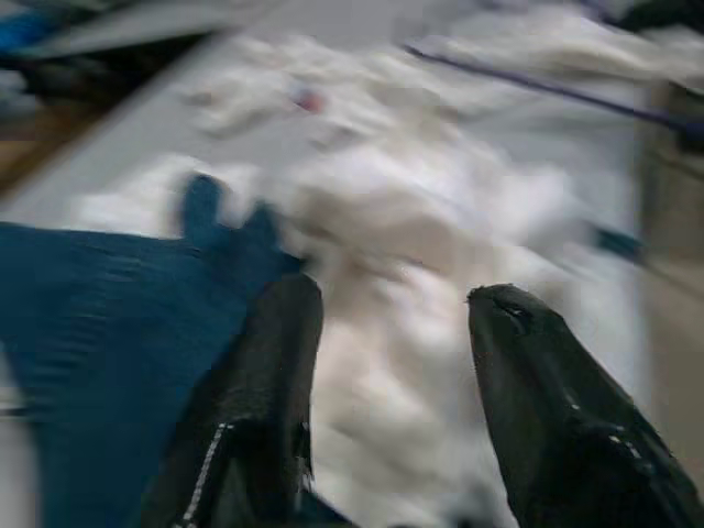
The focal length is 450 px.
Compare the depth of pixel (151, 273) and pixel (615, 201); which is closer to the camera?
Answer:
pixel (151, 273)
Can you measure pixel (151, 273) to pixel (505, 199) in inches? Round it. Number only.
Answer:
8
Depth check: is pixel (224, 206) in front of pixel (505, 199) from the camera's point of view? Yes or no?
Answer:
No
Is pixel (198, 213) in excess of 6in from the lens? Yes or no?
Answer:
Yes
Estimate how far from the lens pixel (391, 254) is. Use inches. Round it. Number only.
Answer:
8
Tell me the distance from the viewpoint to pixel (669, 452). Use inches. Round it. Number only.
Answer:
2
